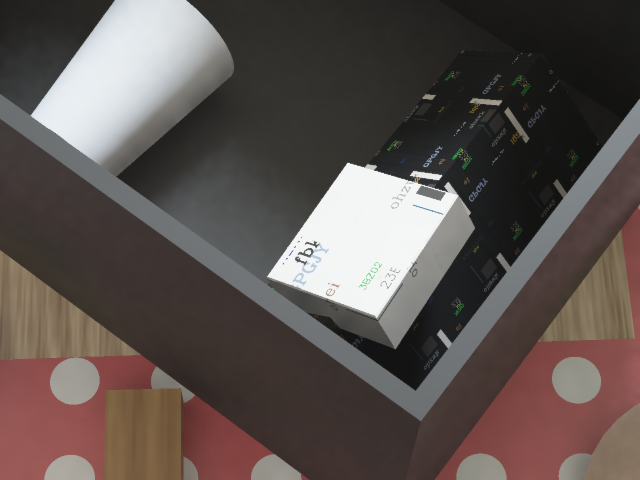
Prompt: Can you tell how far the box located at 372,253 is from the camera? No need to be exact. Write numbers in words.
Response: eighty-one centimetres

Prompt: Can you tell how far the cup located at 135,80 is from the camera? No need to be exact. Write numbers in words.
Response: ninety centimetres

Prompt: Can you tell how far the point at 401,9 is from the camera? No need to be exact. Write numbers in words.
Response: one hundred centimetres

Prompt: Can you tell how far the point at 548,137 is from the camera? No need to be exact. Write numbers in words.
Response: eighty-nine centimetres

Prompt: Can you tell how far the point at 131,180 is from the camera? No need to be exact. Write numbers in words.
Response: ninety-five centimetres

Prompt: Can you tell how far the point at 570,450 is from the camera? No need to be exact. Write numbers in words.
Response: ninety centimetres

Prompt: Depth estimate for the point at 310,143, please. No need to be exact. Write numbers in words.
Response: ninety-seven centimetres

